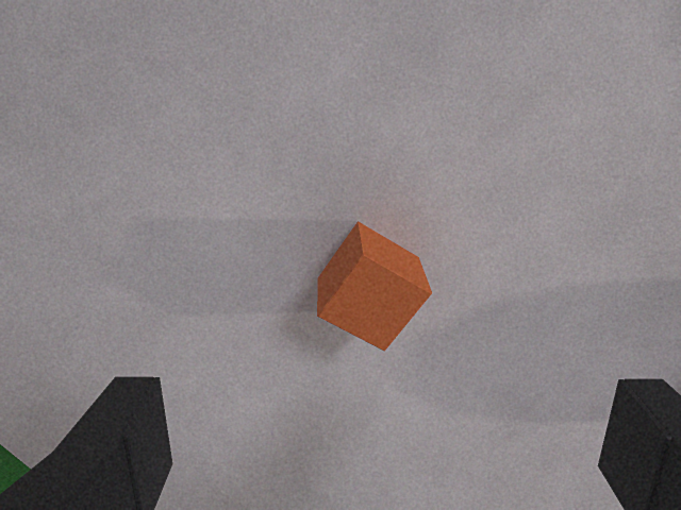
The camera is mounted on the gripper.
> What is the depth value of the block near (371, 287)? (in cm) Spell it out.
seventeen centimetres
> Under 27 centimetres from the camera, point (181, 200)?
yes
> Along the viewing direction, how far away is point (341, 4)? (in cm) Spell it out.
sixteen centimetres
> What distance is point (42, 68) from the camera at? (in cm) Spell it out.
seventeen centimetres
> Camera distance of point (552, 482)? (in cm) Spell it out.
twenty-six centimetres
